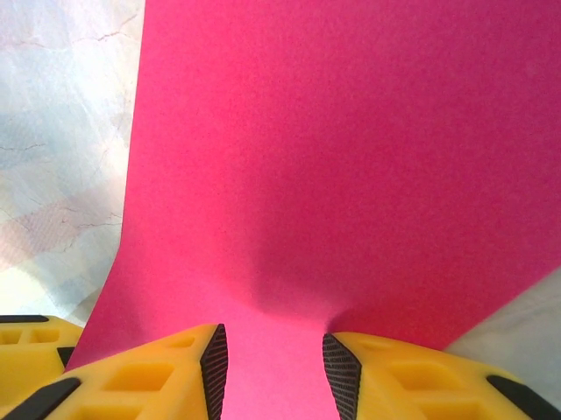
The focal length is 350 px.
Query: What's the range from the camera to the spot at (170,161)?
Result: Around 9.4 centimetres
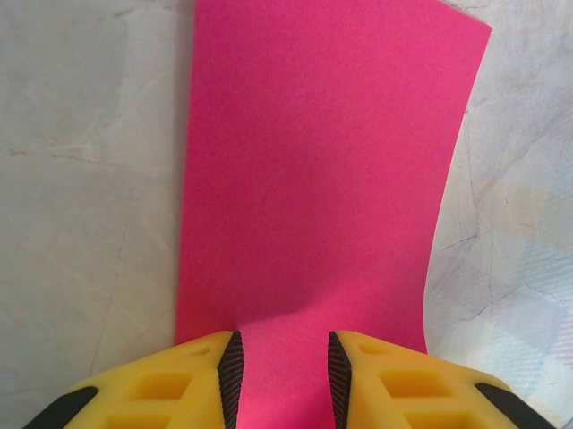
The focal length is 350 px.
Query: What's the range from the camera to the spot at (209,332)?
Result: Around 8.7 centimetres
